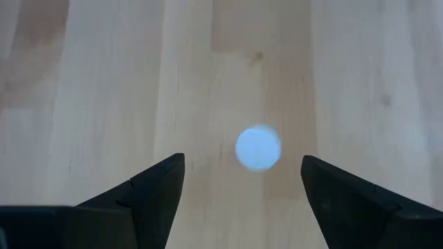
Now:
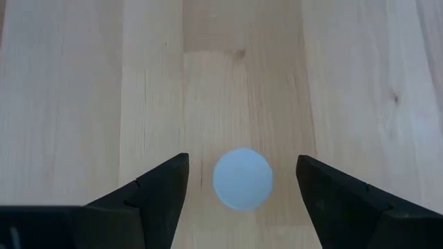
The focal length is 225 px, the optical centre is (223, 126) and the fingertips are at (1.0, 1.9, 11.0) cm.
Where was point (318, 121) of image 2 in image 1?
[320, 120]
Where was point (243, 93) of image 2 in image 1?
[258, 91]
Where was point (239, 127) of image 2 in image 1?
[254, 121]
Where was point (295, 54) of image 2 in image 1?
[303, 60]
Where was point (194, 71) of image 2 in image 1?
[219, 70]
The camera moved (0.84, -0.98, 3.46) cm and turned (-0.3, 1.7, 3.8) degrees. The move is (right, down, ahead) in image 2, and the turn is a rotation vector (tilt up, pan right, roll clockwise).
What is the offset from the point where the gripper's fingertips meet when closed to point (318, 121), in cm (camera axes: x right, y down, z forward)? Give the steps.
In image 1: (320, 120)
Lens distortion: small
With the camera's turn undone = (320, 120) rotated by (0.3, -1.7, -3.8) degrees = (312, 113)
Disparity in y = 113 - 121 = -8 px, too small to triangulate
Estimated depth ~ 16.3 cm
Right of the camera = (x - centre x) * depth / focal length = (318 - 223) * 16.3 / 225 = 6.9 cm
Down from the camera = (y - centre y) * depth / focal length = (121 - 126) * 16.3 / 225 = -0.4 cm
From the fingertips = (right, down, depth) - fingertips = (6.9, -0.4, 16.3) - (1.0, 1.9, 11.0) = (5.9, -2.3, 5.3) cm
Between the fingers? no
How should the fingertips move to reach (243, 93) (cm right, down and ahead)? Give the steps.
In image 1: (258, 91)
Lens distortion: small
With the camera's turn undone = (258, 91) rotated by (0.3, -1.7, -3.8) degrees = (249, 88)
Disparity in x = 249 - 243 = 6 px, too small to triangulate
Estimated depth ~ 16.7 cm
Right of the camera = (x - centre x) * depth / focal length = (243 - 223) * 16.7 / 225 = 1.5 cm
Down from the camera = (y - centre y) * depth / focal length = (93 - 126) * 16.7 / 225 = -2.4 cm
From the fingertips = (right, down, depth) - fingertips = (1.5, -2.4, 16.7) - (1.0, 1.9, 11.0) = (0.5, -4.3, 5.7) cm
Between the fingers? no
